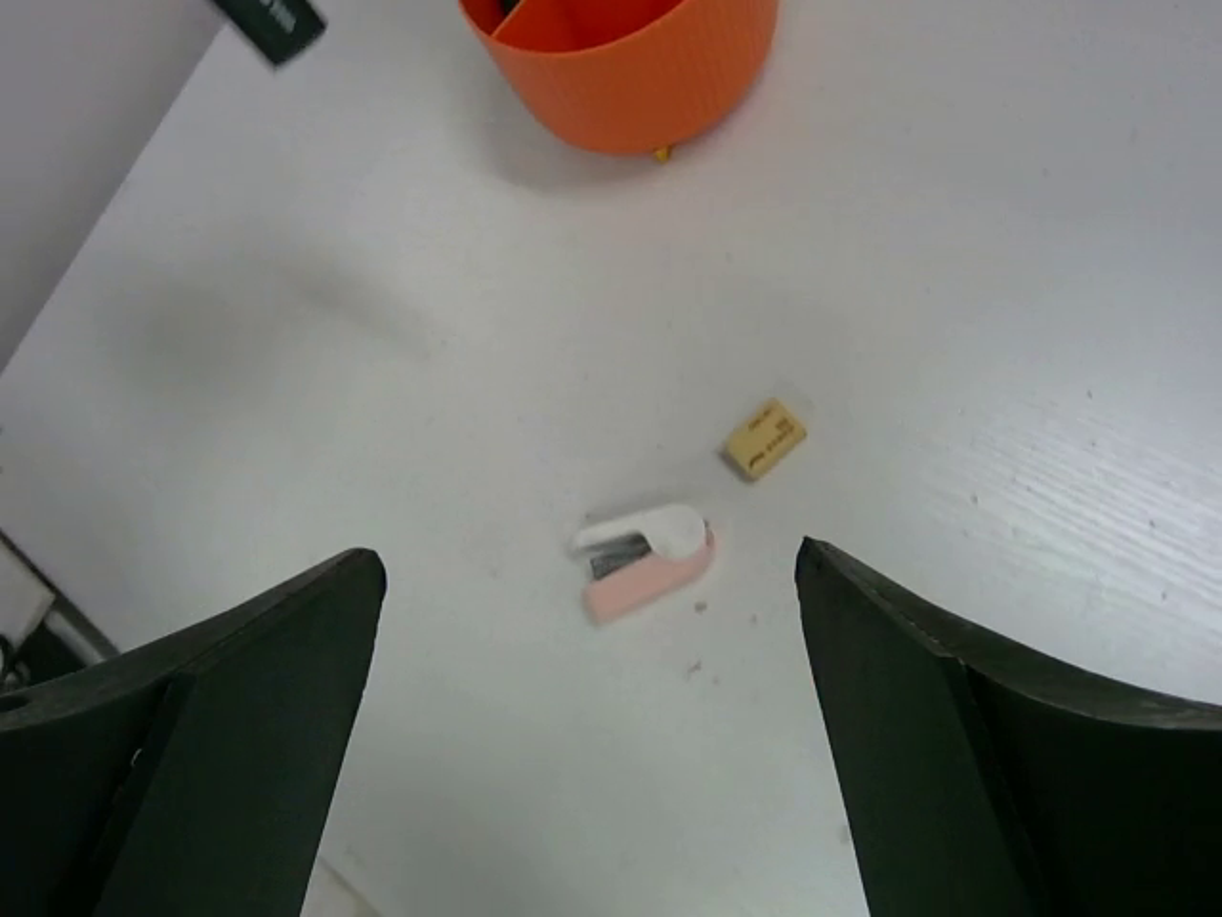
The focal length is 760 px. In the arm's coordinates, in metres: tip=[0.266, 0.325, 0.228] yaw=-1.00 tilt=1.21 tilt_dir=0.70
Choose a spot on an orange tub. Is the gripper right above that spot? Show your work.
Orange tub: at (617, 75)
Where the gripper would land: (751, 640)
Gap right in the picture ≈ -0.029 m
Gap up in the picture ≈ 0.238 m
Picture right, in the arm's axes = (cos(yaw), sin(yaw)) = (cos(-1.00), sin(-1.00)) = (0.540, -0.841)
Picture up, in the arm's axes = (-sin(yaw), cos(yaw)) = (0.841, 0.540)
Move = gap right * picture right + gap up * picture up = -0.029 * (0.540, -0.841) + 0.238 * (0.841, 0.540) = (0.184, 0.153) m
New position = tip + move = (0.266, 0.325) + (0.184, 0.153) = (0.450, 0.478) m
Length of the move = sqrt(0.184^2 + 0.153^2) = 0.239 m
Lined up (within 0.02 m)? 0.239 >= 0.02, so no
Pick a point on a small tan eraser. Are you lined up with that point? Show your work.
Small tan eraser: at (774, 430)
Where the gripper would land: (751, 640)
Gap right in the picture ≈ 0.019 m
Gap up in the picture ≈ 0.090 m
Picture right, in the arm's axes = (cos(yaw), sin(yaw)) = (cos(-1.00), sin(-1.00)) = (0.540, -0.841)
Picture up, in the arm's axes = (-sin(yaw), cos(yaw)) = (0.841, 0.540)
Move = gap right * picture right + gap up * picture up = 0.019 * (0.540, -0.841) + 0.090 * (0.841, 0.540) = (0.086, 0.033) m
New position = tip + move = (0.266, 0.325) + (0.086, 0.033) = (0.352, 0.358) m
Length of the move = sqrt(0.086^2 + 0.033^2) = 0.092 m
Lined up (within 0.02 m)? 0.092 >= 0.02, so no
